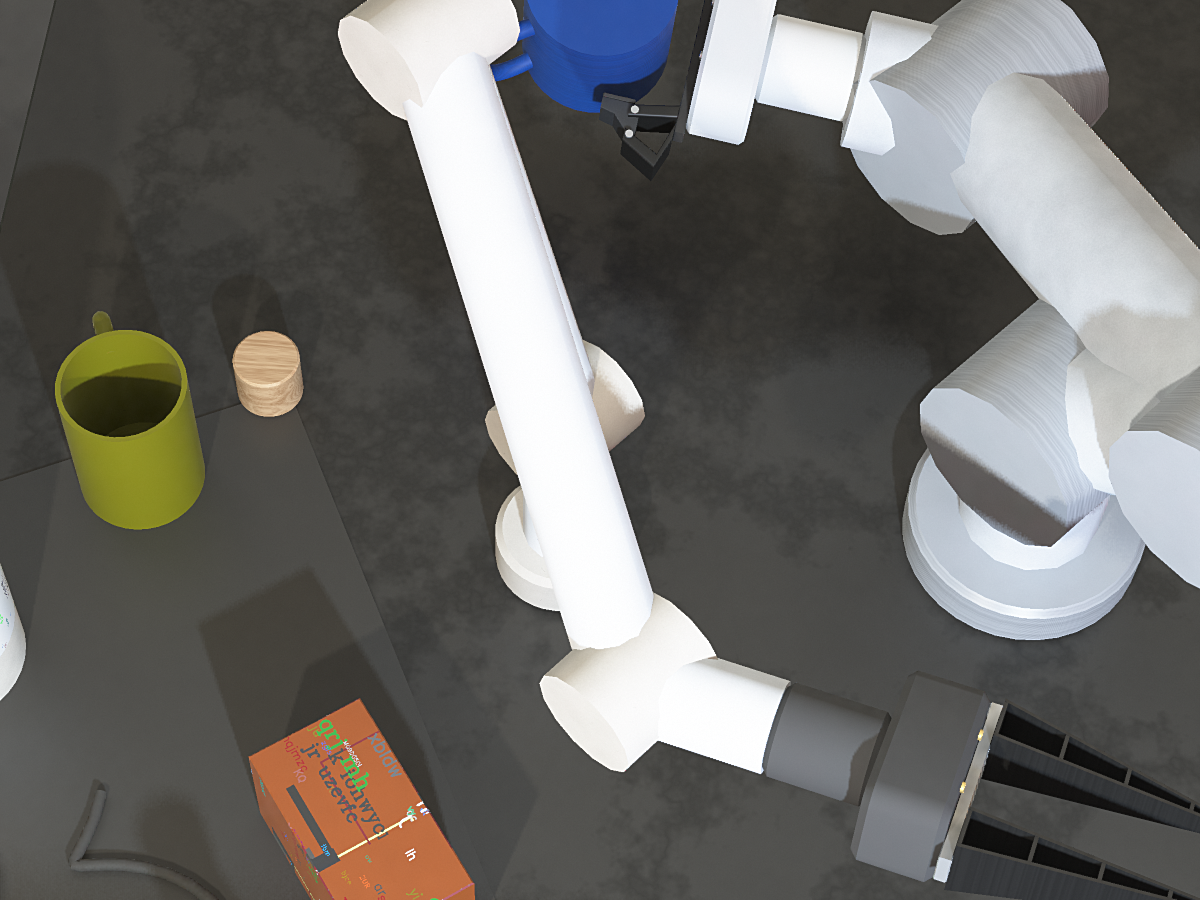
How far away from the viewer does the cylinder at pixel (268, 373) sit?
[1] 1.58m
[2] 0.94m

[1]

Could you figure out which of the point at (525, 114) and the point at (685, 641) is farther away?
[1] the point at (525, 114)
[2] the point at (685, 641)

[1]

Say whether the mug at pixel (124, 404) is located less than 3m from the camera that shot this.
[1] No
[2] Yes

[2]

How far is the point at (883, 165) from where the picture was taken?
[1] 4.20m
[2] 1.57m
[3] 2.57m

[2]

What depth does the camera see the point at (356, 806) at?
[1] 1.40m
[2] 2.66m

[1]

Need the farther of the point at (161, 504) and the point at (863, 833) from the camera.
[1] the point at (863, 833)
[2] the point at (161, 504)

[2]

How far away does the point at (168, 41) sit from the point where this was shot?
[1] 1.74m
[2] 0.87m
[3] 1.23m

[1]

